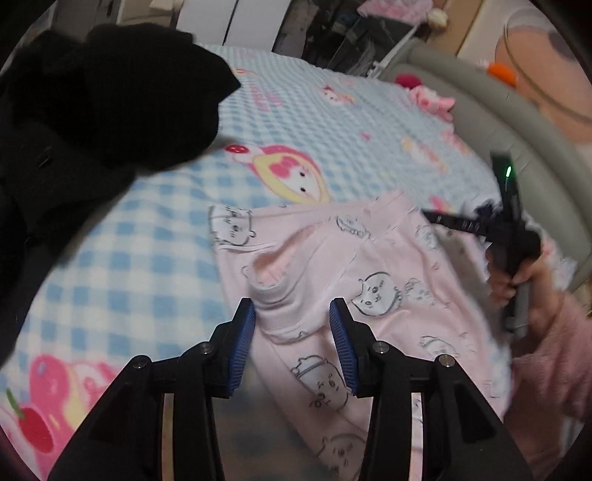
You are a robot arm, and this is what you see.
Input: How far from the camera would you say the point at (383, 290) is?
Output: 0.16 m
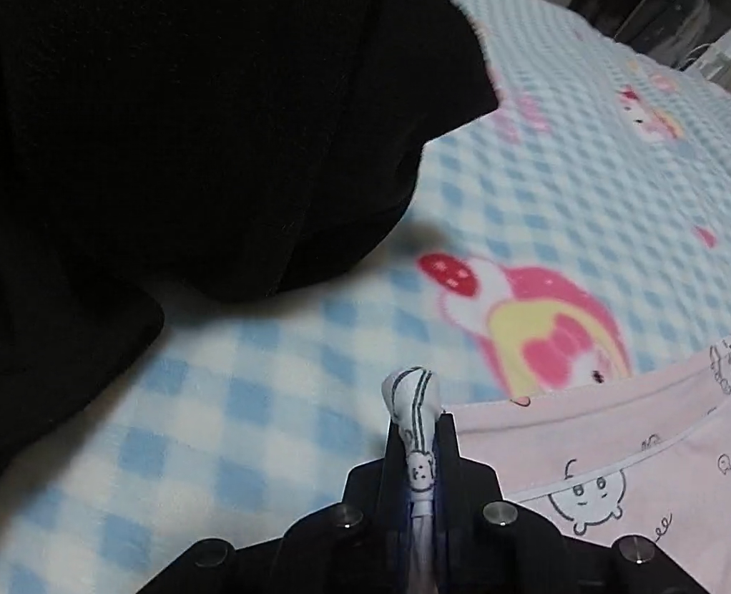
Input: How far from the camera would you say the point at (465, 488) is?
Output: 0.09 m
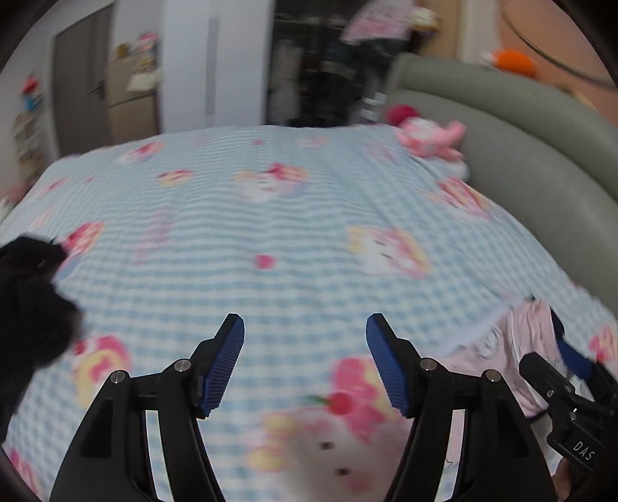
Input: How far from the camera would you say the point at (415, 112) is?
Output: 0.70 m
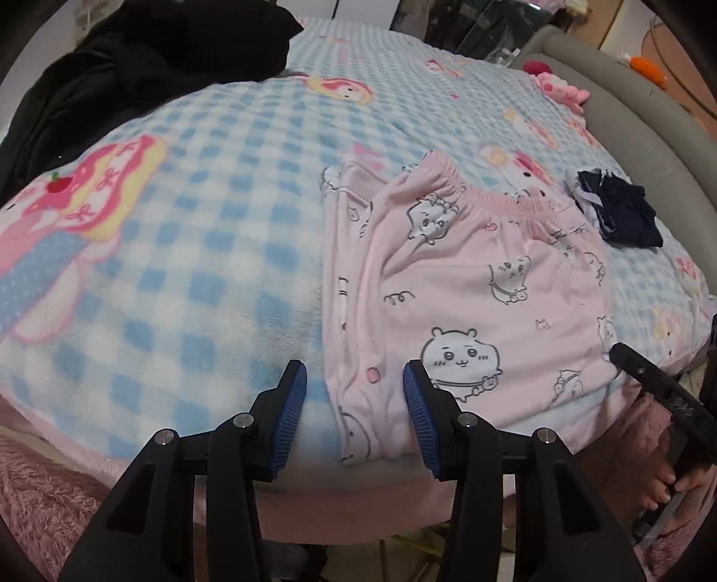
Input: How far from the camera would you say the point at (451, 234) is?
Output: 0.15 m
